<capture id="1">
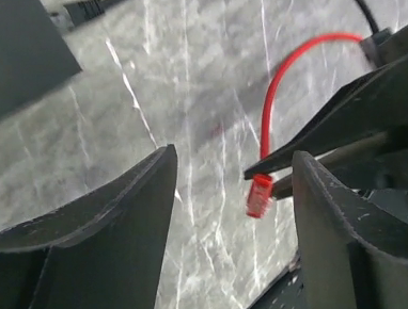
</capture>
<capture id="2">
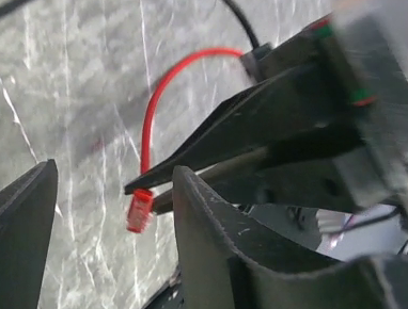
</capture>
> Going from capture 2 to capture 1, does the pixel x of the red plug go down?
No.
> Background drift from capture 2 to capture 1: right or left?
Right.
